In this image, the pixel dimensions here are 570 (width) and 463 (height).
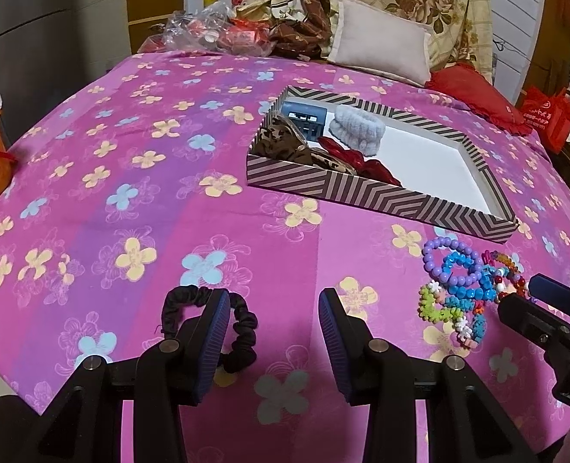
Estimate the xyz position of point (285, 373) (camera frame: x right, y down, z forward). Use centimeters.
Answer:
(0.1, 9.4, 15.8)

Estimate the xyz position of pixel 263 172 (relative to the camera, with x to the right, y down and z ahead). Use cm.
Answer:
(-2.1, -5.7, 25.4)

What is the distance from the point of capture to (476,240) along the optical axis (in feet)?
0.832

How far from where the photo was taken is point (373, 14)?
75.7 centimetres

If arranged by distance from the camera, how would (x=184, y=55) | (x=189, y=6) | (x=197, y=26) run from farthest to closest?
(x=189, y=6) > (x=197, y=26) > (x=184, y=55)

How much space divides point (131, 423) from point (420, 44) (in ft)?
4.198

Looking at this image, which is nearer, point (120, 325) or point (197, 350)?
point (197, 350)

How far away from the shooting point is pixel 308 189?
0.259 m

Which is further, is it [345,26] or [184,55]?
[345,26]

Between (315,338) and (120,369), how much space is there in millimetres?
137

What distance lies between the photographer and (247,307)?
183 mm

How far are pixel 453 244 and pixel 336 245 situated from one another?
0.131 m

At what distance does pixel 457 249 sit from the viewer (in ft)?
0.782

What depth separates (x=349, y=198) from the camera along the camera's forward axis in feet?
0.842

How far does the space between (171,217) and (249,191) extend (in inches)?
3.28

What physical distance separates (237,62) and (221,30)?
304 mm

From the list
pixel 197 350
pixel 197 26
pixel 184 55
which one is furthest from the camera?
pixel 197 26

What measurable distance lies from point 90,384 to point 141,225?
197mm

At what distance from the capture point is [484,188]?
310mm

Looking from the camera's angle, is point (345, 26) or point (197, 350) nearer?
point (197, 350)

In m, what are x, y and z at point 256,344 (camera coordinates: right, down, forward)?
(-0.019, 0.077, 0.169)

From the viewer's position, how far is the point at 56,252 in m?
0.190

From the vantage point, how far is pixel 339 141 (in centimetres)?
34.7
